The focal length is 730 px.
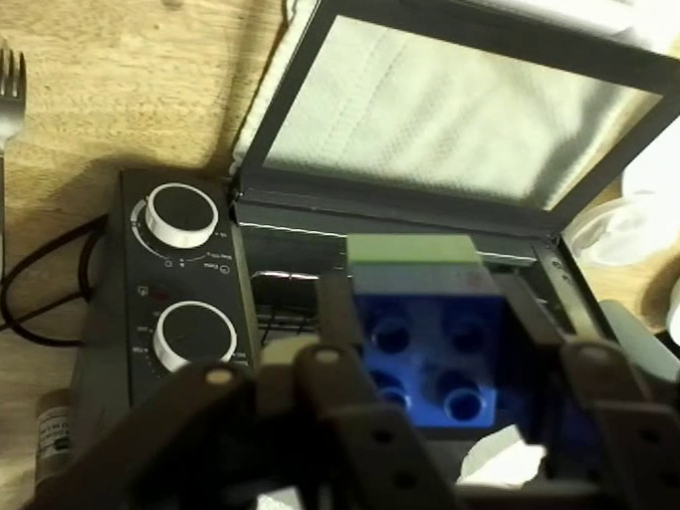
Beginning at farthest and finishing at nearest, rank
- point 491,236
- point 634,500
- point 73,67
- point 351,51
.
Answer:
point 491,236
point 351,51
point 73,67
point 634,500

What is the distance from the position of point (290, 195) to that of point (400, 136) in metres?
0.093

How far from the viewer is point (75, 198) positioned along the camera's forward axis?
0.485 meters

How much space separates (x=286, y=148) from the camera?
1.603 ft

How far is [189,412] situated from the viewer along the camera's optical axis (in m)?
0.108

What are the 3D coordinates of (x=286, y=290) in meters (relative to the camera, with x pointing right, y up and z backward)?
(-0.039, -0.025, -0.525)

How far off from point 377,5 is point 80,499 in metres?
0.343

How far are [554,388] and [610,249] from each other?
54.2 centimetres

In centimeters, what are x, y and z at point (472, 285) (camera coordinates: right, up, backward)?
(2.8, -0.7, -16.1)

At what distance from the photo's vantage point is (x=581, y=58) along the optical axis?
1.437ft

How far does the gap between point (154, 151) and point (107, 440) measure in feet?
1.307

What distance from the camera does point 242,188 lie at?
1.545ft

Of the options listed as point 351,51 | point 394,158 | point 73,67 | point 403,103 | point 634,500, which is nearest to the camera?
point 634,500

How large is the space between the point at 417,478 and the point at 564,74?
0.473 m

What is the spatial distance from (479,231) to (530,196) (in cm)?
5.6

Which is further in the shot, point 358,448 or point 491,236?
point 491,236

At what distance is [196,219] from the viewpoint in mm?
427

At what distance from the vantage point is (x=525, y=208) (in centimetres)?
58.5

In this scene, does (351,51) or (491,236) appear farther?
(491,236)

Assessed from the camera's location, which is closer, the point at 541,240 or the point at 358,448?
the point at 358,448

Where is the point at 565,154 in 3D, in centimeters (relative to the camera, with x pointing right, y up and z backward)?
(17.1, 7.7, -57.1)

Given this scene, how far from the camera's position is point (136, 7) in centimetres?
40.7

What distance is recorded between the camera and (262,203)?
0.486 meters
